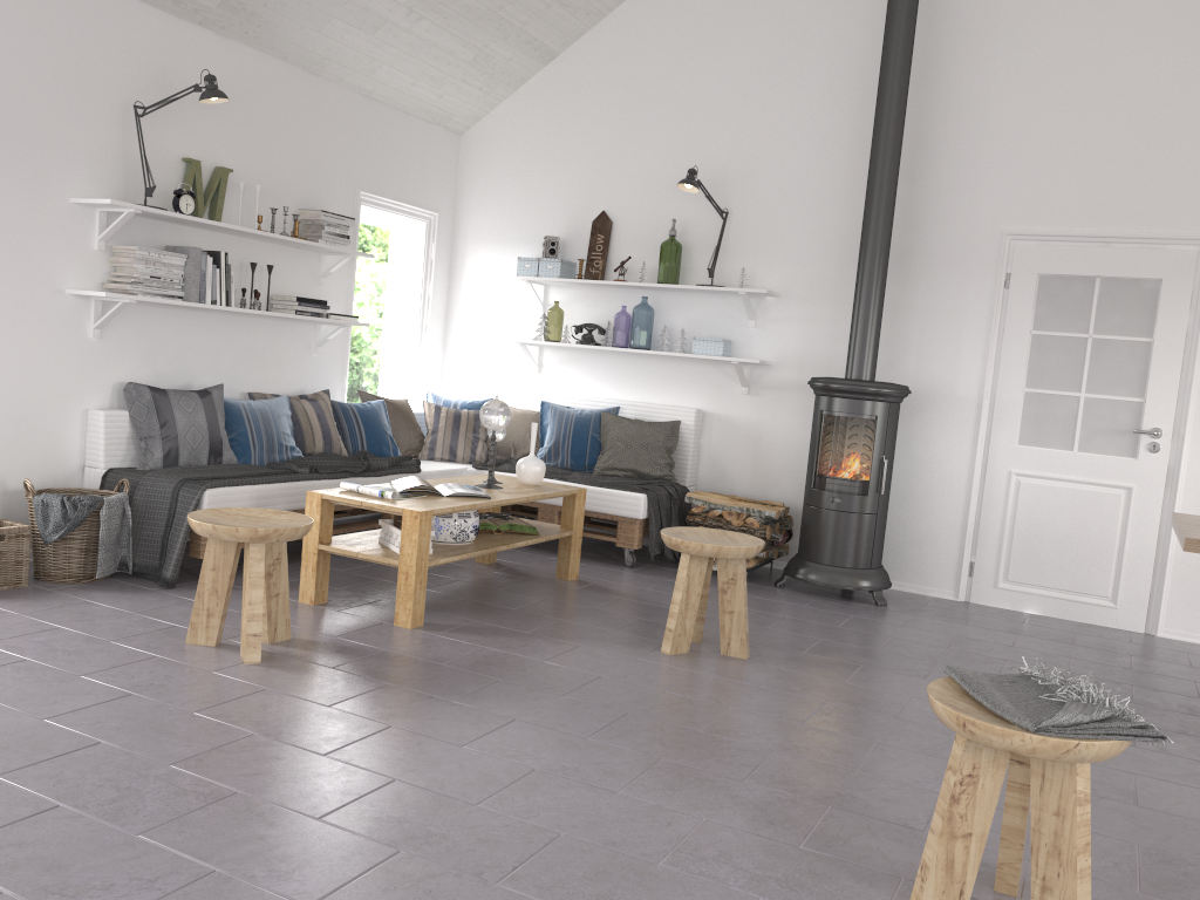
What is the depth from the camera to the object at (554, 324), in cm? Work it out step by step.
Edges: (556, 300), (552, 342)
Actual size parallel to the image plane ≈ 27.2 cm
Apparent size = sqrt((556 - 552)^2 + (342 - 300)^2) = 42 px
Focal length ≈ 1040 px
Distance = focal length * actual size / apparent size = 1040 * 27.2 / 42 = 673.5 cm
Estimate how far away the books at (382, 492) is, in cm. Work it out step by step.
Edges: (339, 487), (424, 494)
Actual size parallel to the image plane ≈ 37.5 cm
Apparent size = sqrt((424 - 339)^2 + (494 - 487)^2) = 85 px
Distance = focal length * actual size / apparent size = 1040 * 37.5 / 85 = 458.8 cm
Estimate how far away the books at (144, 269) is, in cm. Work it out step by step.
Edges: (114, 268), (183, 270)
Actual size parallel to the image plane ≈ 33.5 cm
Apparent size = sqrt((183 - 114)^2 + (270 - 268)^2) = 69 px
Distance = focal length * actual size / apparent size = 1040 * 33.5 / 69 = 504.9 cm
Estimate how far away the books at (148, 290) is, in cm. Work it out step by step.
Edges: (103, 287), (183, 292)
Actual size parallel to the image plane ≈ 38.9 cm
Apparent size = sqrt((183 - 103)^2 + (292 - 287)^2) = 80 px
Distance = focal length * actual size / apparent size = 1040 * 38.9 / 80 = 505.7 cm
